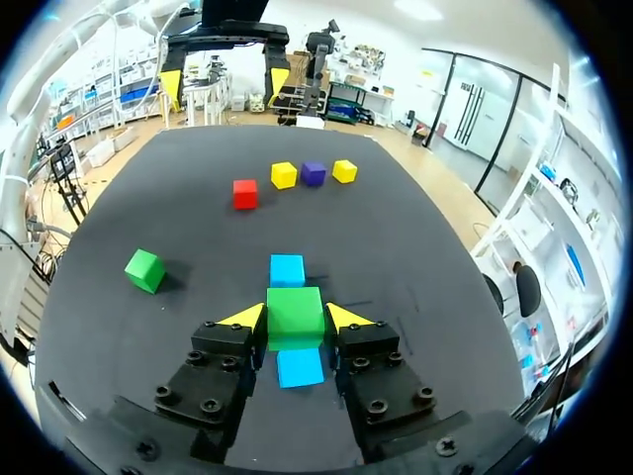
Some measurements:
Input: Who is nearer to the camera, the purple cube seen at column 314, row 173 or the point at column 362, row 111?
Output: the purple cube seen at column 314, row 173
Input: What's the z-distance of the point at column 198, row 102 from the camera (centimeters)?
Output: around 283.2 cm
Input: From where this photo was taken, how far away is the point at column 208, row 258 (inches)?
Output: around 8.4 in
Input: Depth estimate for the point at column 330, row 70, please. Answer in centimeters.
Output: around 328.9 cm
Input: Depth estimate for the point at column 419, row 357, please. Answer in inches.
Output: around 6.4 in
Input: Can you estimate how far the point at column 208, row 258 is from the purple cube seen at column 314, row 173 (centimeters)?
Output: around 20.8 cm
